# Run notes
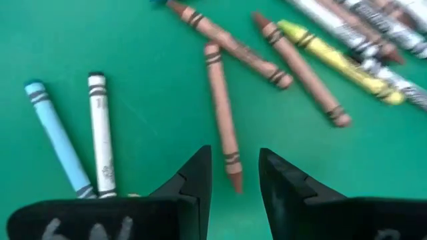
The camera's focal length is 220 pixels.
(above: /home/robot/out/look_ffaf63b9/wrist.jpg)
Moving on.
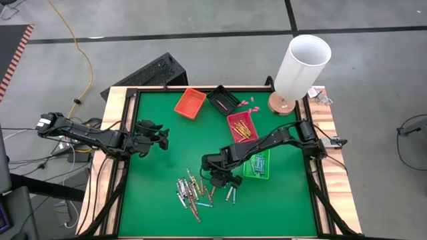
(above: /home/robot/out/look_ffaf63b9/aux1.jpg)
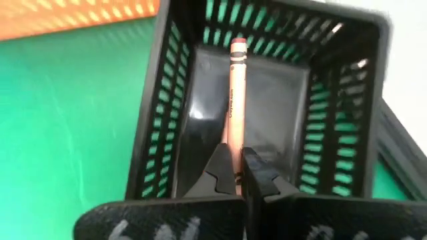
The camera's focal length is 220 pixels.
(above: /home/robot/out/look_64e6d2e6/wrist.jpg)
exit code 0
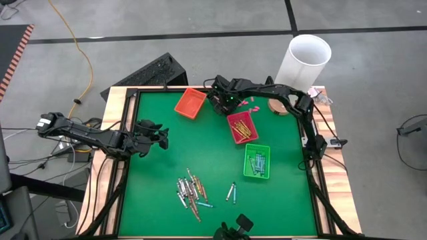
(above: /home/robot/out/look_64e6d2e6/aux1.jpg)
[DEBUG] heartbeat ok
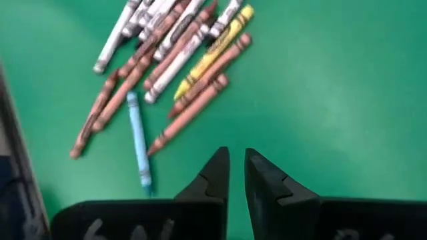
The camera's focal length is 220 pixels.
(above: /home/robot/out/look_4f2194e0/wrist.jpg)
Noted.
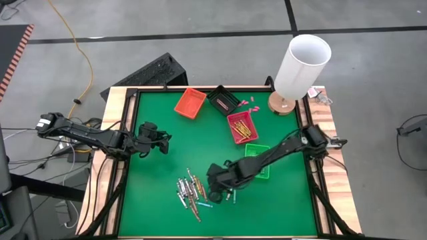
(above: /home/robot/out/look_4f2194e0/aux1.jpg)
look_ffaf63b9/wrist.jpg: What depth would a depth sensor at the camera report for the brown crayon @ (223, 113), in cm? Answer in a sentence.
I'd estimate 13.0 centimeters.
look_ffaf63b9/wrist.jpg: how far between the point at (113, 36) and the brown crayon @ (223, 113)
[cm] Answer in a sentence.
I get 8.3 centimeters.
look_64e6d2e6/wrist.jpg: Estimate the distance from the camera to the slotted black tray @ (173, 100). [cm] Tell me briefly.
12.9 centimeters or so.
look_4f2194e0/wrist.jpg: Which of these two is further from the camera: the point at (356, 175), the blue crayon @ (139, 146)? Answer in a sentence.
The more distant is the blue crayon @ (139, 146).
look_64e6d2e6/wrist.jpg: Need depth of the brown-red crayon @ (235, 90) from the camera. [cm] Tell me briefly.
Looks like 10.4 centimeters.
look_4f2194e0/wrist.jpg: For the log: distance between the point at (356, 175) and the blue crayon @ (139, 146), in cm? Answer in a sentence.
The distance is about 16.3 centimeters.
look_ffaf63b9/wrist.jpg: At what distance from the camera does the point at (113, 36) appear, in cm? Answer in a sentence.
It's roughly 13.4 centimeters from the lens.
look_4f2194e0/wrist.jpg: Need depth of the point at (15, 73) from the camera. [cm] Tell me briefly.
Roughly 23.3 centimeters.
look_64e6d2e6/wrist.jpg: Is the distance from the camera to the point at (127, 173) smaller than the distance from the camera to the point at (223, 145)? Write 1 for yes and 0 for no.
0
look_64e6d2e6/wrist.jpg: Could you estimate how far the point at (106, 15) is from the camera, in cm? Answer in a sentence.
It's about 13.5 centimeters away.
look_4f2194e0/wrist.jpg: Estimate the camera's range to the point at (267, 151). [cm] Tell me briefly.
Estimated at 16.0 centimeters.
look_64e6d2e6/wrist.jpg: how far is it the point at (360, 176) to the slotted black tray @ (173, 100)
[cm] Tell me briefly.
Straight line: 10.6 centimeters.
